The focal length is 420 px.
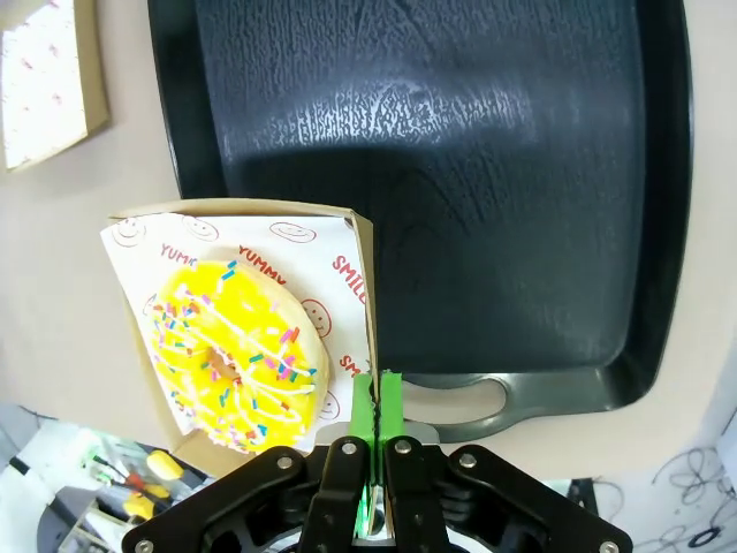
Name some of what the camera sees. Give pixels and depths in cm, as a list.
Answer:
- black plastic tray (518,173): 21.0 cm
- cardboard box (366,288): 14.3 cm
- yellow donut (236,350): 14.8 cm

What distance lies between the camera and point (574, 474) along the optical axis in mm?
307

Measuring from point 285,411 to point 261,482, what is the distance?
6.8 centimetres

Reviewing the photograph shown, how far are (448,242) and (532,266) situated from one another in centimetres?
5.2

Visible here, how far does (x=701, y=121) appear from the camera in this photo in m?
0.18

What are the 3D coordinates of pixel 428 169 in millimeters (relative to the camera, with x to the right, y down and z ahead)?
(30, -63, 219)

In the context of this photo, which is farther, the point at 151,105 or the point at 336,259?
the point at 151,105

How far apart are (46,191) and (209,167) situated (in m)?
0.19

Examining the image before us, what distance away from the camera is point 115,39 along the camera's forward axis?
213 millimetres

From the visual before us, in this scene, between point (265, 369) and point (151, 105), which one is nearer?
point (265, 369)

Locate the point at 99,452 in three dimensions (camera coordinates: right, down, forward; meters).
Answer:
(-0.554, 0.335, 0.669)

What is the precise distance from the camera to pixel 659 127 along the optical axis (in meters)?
0.18

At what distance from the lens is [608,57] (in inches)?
6.78

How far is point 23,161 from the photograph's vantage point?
25.4 centimetres

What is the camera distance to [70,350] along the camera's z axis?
36.3cm

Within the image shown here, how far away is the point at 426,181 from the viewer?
222mm

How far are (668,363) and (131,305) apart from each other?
1.101 ft

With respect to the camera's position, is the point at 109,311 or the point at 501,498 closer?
the point at 501,498
